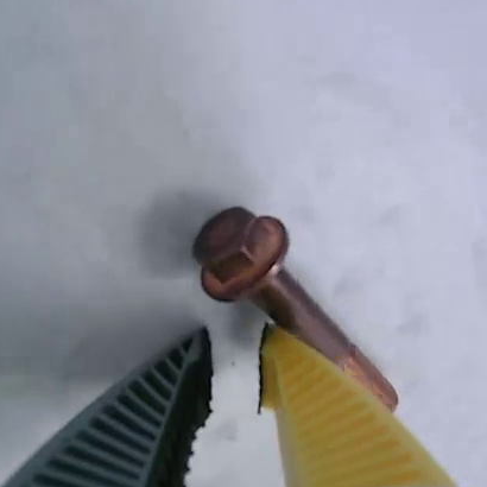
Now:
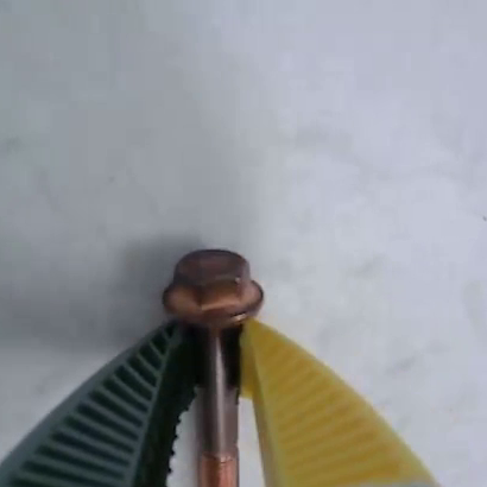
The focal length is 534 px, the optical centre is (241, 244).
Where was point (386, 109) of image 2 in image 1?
[378, 44]
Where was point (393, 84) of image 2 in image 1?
[385, 19]
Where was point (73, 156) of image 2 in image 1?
[72, 60]
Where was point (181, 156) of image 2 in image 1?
[182, 72]
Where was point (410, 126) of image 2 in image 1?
[400, 63]
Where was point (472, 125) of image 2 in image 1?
[455, 68]
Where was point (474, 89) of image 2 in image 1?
[458, 32]
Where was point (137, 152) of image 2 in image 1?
[138, 63]
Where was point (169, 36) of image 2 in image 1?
out of view
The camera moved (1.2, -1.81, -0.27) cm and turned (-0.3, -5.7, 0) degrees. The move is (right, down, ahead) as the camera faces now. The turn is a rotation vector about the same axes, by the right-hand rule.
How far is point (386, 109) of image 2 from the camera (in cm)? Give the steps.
Match in image 1: (378, 44)
Lens distortion: small
Without the rotation = (378, 44) rotated by (0.3, 5.7, 0) degrees = (437, 34)
Parallax in y = 34 - 109 = -75 px
Pixels from centre = 34 - 244 = -210 px
Depth = (focal length × move down - pixels from centre × move ahead) / parallax = (534 × (-1.81) - (-210) × (-0.27)) / (-75) = (-966.54 - 56.7) / (-75) = -1023.24 / (-75) = 13.6 cm
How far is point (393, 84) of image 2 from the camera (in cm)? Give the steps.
Match in image 1: (385, 19)
Lens distortion: small
Without the rotation = (385, 19) rotated by (0.3, 5.7, 0) degrees = (444, 8)
Parallax in y = 8 - 84 = -76 px
Pixels from centre = 8 - 244 = -236 px
Depth = (focal length × move down - pixels from centre × move ahead) / parallax = (534 × (-1.81) - (-236) × (-0.27)) / (-76) = (-966.54 - 63.72) / (-76) = -1030.26 / (-76) = 13.6 cm
